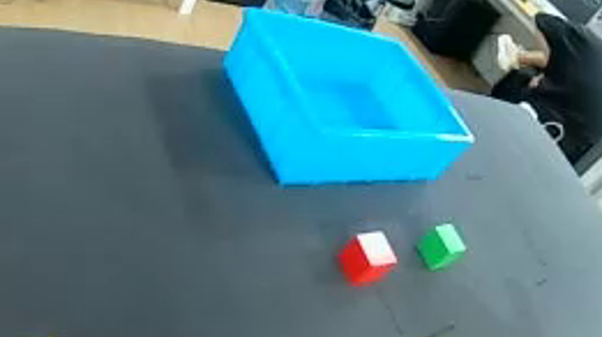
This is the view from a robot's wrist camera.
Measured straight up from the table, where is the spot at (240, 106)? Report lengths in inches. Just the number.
0.0
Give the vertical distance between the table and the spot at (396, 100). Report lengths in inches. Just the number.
0.9
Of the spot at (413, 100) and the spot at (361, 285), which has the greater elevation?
spot at (413, 100)
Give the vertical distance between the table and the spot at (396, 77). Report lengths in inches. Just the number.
1.7
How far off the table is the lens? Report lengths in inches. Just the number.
10.2
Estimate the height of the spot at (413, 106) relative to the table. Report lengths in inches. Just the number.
1.5
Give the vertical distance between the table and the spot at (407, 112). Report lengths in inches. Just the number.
1.0
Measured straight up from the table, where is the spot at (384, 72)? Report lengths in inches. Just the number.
1.3
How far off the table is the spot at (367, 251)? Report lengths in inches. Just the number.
0.9
